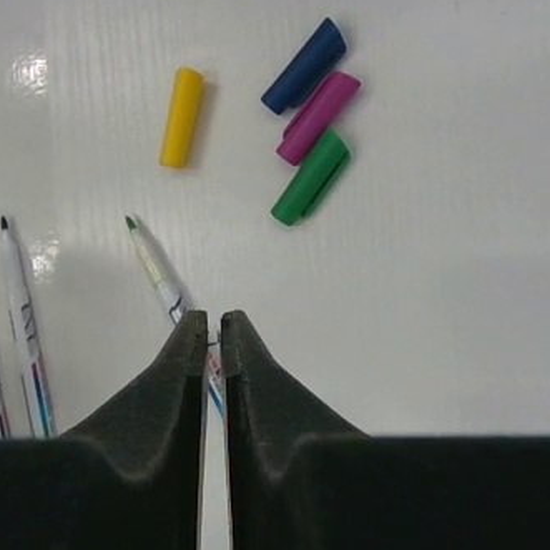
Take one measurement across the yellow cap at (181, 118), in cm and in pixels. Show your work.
True size ~ 4.2 cm
Edges: (172, 167), (191, 68)
Size in pixels = sqrt((191 - 172)**2 + (167 - 68)**2) = 101 px
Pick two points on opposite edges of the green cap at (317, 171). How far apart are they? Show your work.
True size ~ 3.9 cm
Edges: (283, 221), (340, 140)
Size in pixels = sqrt((340 - 283)**2 + (221 - 140)**2) = 99 px
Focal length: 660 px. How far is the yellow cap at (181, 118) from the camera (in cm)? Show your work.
Depth = focal length * true size / size in pixels = 660 * 4.2 / 101 = 27.4 cm
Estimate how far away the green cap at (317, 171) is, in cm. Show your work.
Depth = focal length * true size / size in pixels = 660 * 3.9 / 99 = 26.0 cm
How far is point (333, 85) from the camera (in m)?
0.26
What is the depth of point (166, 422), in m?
0.08
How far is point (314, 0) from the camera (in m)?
0.27
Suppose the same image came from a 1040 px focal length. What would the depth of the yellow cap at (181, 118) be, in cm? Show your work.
Depth = focal length * true size / size in pixels = 1040 * 4.2 / 101 = 43.2 cm
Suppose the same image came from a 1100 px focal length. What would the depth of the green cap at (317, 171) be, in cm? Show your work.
Depth = focal length * true size / size in pixels = 1100 * 3.9 / 99 = 43.3 cm
